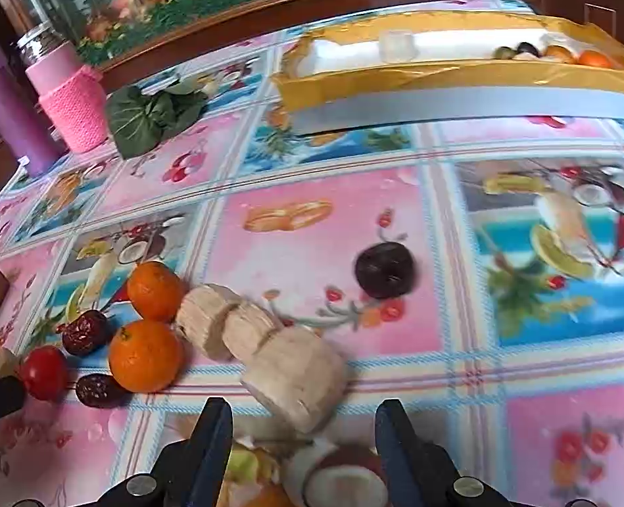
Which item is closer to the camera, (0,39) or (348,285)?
(348,285)

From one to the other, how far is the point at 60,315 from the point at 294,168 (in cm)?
19.2

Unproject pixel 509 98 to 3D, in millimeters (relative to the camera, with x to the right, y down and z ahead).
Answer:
(137, -112, 244)

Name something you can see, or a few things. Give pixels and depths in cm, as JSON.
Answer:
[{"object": "gold-rimmed tray", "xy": [465, 96], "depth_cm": 25.1}, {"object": "pale biscuit", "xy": [297, 379], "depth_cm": 13.1}, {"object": "plum", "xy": [384, 269], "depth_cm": 16.9}]

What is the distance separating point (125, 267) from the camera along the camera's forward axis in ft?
0.824

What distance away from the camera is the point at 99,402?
6.52 inches

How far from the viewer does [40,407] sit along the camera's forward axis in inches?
7.34

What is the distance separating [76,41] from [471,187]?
1.569 metres

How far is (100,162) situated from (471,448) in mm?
454

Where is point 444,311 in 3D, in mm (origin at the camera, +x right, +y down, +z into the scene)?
(57, 24, 166)

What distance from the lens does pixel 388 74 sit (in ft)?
0.805

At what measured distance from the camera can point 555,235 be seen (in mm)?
177

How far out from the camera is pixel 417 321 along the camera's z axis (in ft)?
0.545

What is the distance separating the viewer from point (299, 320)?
0.183 m

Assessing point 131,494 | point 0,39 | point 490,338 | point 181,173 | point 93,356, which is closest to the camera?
point 131,494

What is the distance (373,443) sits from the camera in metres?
0.134

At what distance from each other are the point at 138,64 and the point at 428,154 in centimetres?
130.4

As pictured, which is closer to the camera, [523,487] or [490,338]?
[523,487]
